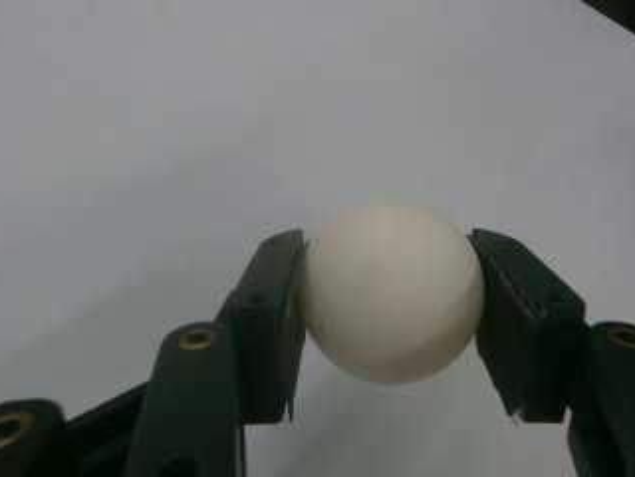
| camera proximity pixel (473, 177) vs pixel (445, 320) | pixel (445, 320) |
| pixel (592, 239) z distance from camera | 0.220 metres |
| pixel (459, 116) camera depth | 0.259 metres |
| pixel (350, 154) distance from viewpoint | 0.224 metres |
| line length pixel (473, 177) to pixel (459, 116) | 0.051 metres |
